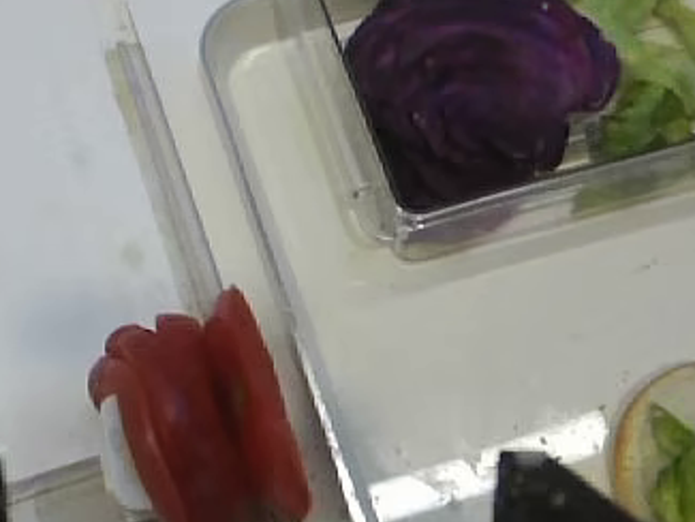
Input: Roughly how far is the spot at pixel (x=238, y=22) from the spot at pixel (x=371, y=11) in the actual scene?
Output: 5.7 cm
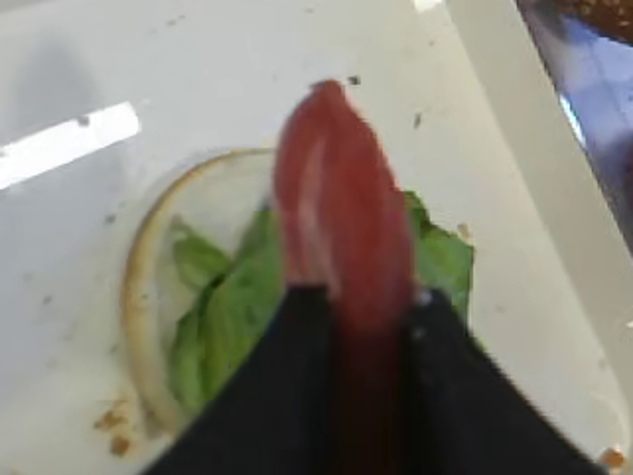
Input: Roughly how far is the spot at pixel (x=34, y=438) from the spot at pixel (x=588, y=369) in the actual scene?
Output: 18.2 cm
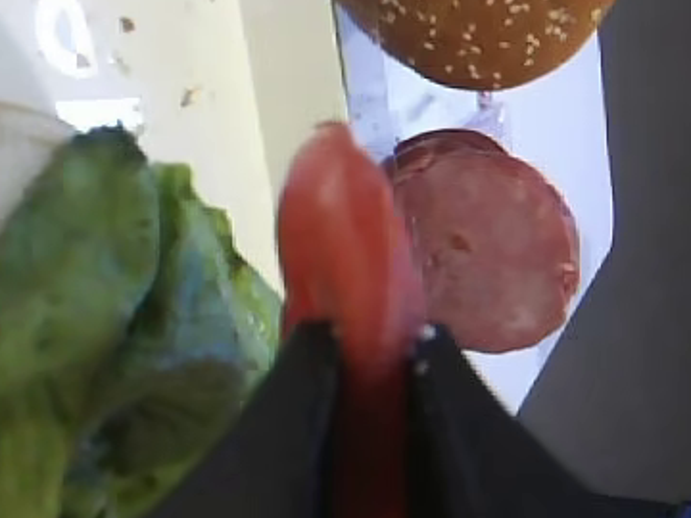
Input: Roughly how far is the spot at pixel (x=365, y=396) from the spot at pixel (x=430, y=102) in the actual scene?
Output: 28.9 cm
